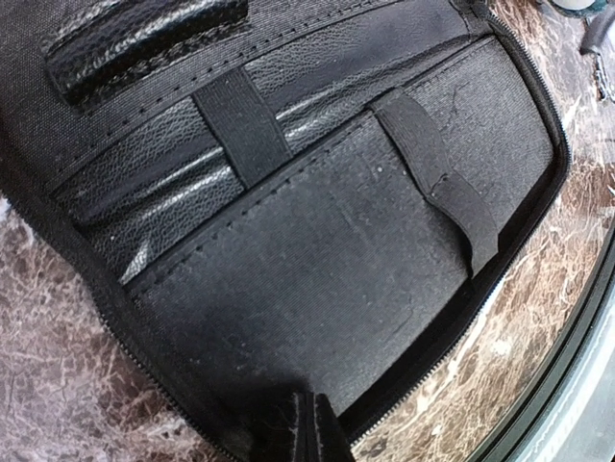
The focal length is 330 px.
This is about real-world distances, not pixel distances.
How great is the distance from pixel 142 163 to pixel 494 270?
13.5 cm

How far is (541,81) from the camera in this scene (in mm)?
136

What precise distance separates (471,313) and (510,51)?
0.14 metres

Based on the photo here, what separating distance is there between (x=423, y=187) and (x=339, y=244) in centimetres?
3.9

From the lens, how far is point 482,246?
0.12 metres

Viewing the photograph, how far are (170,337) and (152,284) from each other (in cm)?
1.5

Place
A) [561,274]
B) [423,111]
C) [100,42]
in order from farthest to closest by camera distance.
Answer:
[561,274] → [423,111] → [100,42]

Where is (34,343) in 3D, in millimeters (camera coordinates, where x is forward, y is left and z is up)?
(72, 79, -33)

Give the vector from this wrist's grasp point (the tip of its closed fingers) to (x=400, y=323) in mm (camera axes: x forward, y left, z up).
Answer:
(15, -32, 22)

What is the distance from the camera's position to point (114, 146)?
0.08 meters

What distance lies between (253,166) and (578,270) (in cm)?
23.3

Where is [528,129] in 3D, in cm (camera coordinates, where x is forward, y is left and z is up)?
(13.9, -12.1, 5.4)

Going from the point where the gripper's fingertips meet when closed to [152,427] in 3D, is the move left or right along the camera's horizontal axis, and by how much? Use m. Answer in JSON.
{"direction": "left", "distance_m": 0.049}

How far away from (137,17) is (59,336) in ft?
0.30

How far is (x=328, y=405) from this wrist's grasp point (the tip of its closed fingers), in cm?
1.4

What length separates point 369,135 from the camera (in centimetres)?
10.2

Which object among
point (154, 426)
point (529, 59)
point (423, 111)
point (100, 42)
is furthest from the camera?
point (529, 59)

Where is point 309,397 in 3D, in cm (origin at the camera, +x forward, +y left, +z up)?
(9.1, -0.3, -5.0)

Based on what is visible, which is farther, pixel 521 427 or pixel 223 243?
pixel 521 427

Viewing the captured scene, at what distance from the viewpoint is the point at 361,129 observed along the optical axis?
101mm

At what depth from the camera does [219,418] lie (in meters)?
0.08

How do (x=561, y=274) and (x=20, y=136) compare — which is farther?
(x=561, y=274)

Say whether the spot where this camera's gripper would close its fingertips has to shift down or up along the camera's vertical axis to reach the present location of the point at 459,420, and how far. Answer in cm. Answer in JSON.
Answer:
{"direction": "down", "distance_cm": 3.7}

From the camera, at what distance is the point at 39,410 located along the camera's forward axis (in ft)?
0.23

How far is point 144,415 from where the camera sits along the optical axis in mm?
84

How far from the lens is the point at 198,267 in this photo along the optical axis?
8.4 centimetres

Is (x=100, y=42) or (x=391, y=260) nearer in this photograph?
(x=100, y=42)
